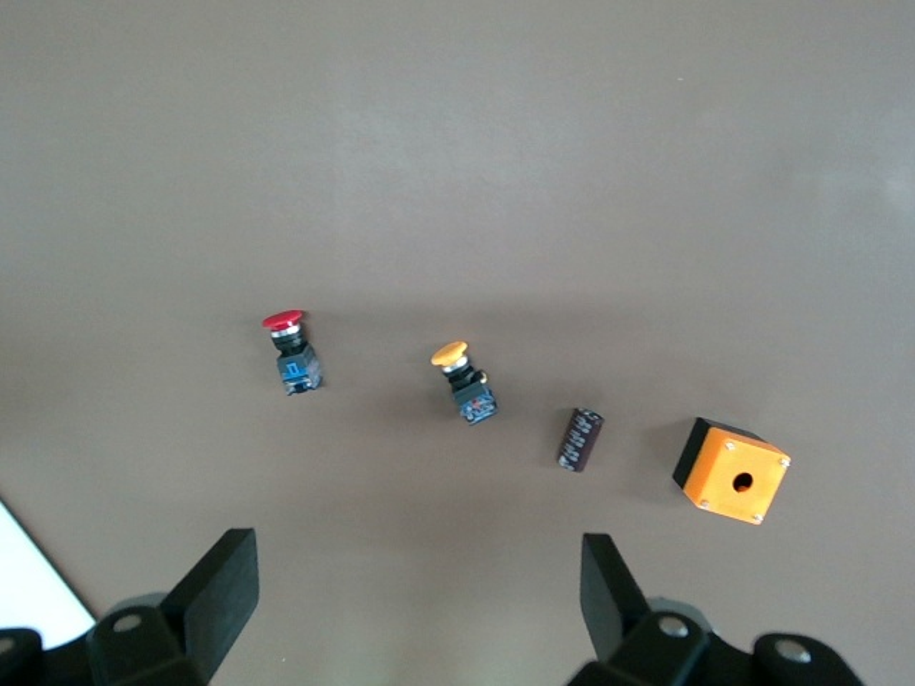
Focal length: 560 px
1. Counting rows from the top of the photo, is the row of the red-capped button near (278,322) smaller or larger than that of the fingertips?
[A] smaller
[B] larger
[A] smaller
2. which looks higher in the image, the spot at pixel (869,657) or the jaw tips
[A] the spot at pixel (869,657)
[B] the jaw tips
[B] the jaw tips
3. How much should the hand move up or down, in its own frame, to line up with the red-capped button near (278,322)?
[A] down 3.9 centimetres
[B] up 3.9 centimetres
[B] up 3.9 centimetres
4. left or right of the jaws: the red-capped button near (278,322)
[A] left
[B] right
[A] left
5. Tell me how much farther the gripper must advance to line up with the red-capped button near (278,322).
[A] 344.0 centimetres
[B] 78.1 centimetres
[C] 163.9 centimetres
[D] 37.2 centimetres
[D] 37.2 centimetres
